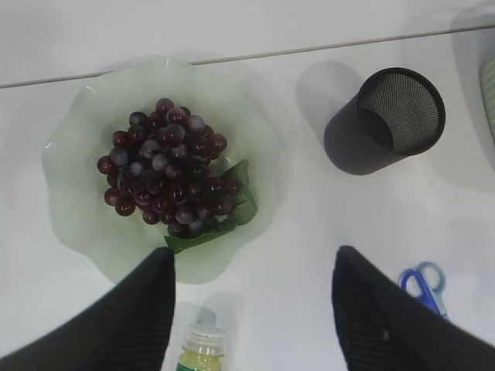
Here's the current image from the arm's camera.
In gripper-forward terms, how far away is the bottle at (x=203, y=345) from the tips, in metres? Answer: ~0.161m
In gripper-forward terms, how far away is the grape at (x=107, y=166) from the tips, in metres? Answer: ~0.243m
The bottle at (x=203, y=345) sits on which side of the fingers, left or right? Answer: Left
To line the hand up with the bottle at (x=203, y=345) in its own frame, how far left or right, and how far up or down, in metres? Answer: 0.042m to the left / 0.192m down
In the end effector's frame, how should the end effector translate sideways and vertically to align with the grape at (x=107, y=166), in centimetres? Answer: 13.9cm to the left / 5.3cm down
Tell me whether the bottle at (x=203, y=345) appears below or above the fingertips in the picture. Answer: Below
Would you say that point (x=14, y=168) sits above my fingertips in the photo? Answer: Yes
